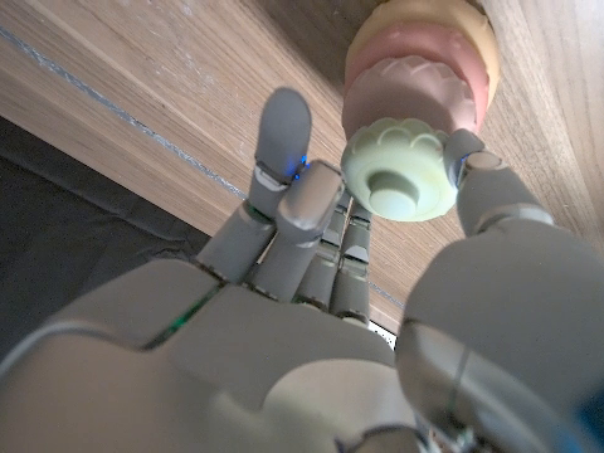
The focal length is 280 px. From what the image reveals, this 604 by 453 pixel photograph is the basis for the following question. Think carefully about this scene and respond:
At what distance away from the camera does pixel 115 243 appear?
553mm

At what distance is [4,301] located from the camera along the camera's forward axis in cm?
46.5

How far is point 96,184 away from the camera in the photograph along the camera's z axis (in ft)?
1.796

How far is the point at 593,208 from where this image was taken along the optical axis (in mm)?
202

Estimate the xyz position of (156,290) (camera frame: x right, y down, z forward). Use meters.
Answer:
(-0.034, 0.014, 0.070)

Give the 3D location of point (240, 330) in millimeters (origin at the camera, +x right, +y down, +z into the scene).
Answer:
(-13, 22, 65)

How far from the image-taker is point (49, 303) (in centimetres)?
49.1

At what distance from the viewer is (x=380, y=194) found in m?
0.128

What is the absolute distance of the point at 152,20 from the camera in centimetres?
23.1

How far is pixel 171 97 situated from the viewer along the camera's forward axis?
0.296m

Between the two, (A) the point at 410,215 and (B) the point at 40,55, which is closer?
(A) the point at 410,215

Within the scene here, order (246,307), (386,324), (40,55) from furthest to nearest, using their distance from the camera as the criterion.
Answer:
(386,324) → (40,55) → (246,307)

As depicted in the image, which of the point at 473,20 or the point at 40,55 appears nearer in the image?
the point at 473,20

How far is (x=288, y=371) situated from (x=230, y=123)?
0.275m

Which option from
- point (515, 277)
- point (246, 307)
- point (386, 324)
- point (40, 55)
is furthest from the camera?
point (386, 324)

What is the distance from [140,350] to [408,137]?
0.111 m

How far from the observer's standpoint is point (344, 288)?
0.124 m

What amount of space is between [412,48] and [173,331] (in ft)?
0.486

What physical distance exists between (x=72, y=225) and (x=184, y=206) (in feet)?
0.576

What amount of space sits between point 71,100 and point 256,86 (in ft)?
0.888

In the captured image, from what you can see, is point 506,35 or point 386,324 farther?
point 386,324

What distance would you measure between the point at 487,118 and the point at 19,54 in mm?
453

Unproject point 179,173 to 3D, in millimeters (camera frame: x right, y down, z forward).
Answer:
(-172, -70, 430)
